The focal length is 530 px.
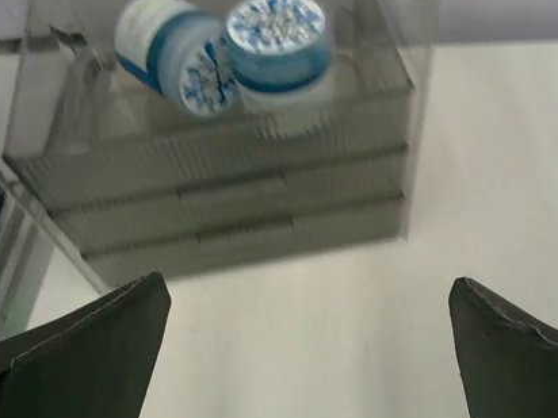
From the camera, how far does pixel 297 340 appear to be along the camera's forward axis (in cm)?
39.3

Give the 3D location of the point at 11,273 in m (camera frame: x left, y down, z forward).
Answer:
(0.228, 0.056, 0.474)

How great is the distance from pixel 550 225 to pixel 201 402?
1.015ft

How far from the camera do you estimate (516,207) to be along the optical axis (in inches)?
17.10

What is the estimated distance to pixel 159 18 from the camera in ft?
1.220

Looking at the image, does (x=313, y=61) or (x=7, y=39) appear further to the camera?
(x=7, y=39)

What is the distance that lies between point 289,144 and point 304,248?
0.385ft

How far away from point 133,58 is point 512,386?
0.350 meters

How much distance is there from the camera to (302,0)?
34.0 cm

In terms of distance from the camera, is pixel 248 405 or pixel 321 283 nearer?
pixel 248 405

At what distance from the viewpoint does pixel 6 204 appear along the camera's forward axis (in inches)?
20.16

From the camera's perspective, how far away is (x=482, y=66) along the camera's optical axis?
540 millimetres

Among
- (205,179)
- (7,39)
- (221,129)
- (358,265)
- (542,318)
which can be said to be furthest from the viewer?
(7,39)

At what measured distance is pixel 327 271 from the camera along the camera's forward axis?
424 millimetres

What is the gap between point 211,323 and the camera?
0.411 metres

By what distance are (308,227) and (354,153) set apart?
79mm

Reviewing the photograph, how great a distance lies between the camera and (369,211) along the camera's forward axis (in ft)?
1.317

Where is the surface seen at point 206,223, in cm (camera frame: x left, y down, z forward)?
(5.0, 1.1, 38.2)

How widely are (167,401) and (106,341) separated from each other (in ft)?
0.964

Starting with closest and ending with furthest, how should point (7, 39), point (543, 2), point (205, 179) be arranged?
point (205, 179) < point (543, 2) < point (7, 39)

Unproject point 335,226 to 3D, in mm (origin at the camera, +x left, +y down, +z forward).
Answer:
(-44, 14, 409)

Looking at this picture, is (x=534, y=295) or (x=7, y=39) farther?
(x=7, y=39)

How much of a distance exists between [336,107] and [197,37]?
0.347 ft
